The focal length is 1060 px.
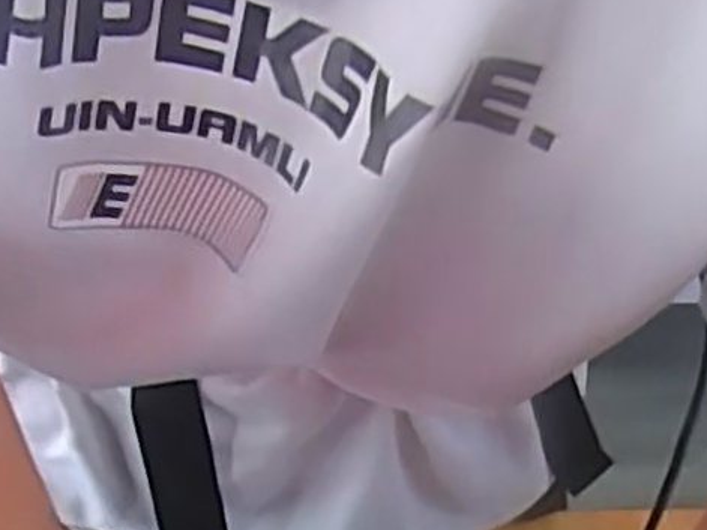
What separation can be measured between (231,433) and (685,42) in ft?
0.898

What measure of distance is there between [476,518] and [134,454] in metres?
0.182

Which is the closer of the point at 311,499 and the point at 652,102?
the point at 652,102

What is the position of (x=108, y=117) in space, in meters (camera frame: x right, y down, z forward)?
(-0.069, -0.041, 0.308)

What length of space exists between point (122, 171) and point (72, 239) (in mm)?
27

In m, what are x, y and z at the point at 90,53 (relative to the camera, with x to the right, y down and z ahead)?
(-0.069, -0.056, 0.292)

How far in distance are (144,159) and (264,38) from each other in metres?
0.053

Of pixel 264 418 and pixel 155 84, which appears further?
pixel 264 418

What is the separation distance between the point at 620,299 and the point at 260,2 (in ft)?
0.432

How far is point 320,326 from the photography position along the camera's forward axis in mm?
334

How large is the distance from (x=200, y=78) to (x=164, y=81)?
0.010m

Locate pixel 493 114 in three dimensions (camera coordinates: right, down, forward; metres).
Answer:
(0.040, -0.042, 0.302)

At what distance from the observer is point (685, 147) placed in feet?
0.896

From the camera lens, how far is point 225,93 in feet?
1.029

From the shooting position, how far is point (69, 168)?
31.3 centimetres

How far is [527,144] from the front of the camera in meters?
0.302

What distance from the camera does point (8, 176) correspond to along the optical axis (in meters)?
0.307

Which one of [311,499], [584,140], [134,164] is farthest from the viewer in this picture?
[311,499]

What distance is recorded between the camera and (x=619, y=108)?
28.1 centimetres

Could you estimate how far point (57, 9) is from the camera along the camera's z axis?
10.91 inches

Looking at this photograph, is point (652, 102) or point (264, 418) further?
point (264, 418)

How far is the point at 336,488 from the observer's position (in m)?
0.503

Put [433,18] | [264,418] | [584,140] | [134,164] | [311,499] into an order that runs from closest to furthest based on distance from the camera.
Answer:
[433,18], [584,140], [134,164], [264,418], [311,499]
